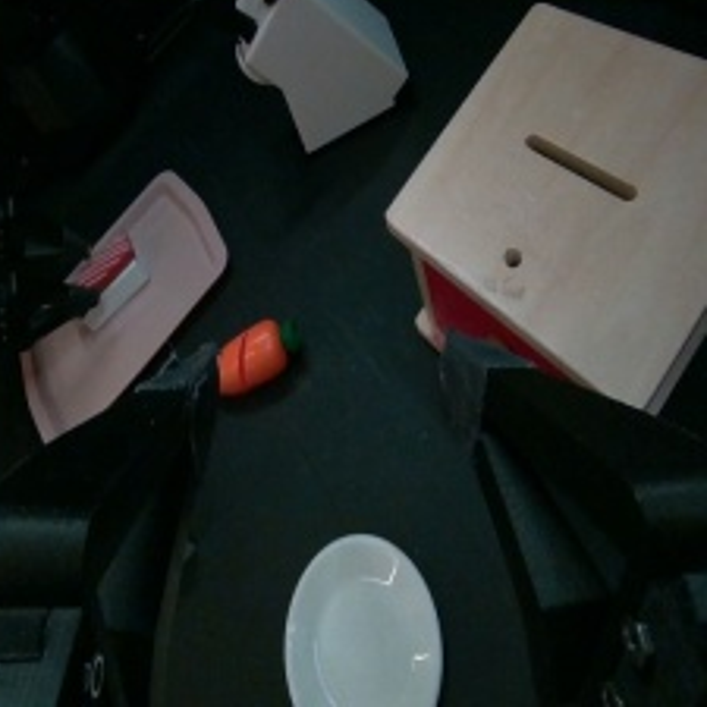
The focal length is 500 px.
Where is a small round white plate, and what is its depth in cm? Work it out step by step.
Position in the image: (369, 626)
Edge pixels: (287, 620), (438, 620)
Size in pixels = 438 - 287 = 151 px
Actual size ~ 9.5 cm
Depth = focal length * actual size / size in pixels = 500 * 9.5 / 151 = 31.5 cm
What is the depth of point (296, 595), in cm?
32.0
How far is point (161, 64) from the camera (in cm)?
64.3
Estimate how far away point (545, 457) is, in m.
0.095
